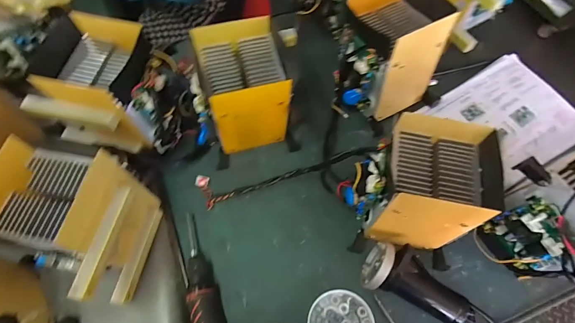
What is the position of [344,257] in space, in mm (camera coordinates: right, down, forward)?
(95, 159, 514)

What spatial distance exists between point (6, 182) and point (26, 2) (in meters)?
0.403

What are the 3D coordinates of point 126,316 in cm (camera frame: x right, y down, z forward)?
(-23.9, 23.2, 46.1)

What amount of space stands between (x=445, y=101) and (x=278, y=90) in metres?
0.378

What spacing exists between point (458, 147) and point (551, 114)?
37.5 centimetres

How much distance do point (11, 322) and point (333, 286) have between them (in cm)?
41.7

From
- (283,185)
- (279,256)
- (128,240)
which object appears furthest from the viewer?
(283,185)

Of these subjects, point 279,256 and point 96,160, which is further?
point 279,256

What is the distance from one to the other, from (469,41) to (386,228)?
0.435 metres

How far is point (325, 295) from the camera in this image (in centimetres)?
48.9

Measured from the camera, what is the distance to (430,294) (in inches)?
18.11

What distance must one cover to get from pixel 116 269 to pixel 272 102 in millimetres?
344

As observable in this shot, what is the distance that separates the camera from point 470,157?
17.63 inches

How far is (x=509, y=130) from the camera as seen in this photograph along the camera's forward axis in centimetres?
64.4

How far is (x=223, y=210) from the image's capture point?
55.1 centimetres

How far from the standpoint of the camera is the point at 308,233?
53.6 centimetres

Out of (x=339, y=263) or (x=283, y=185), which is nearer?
(x=339, y=263)

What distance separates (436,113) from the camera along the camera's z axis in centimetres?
66.1

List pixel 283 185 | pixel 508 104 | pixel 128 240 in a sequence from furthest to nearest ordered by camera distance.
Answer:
pixel 508 104 → pixel 283 185 → pixel 128 240

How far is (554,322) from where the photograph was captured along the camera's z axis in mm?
1175

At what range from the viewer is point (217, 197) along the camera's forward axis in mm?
552

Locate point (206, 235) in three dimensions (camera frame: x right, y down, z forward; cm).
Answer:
(-13.9, 12.6, 53.5)
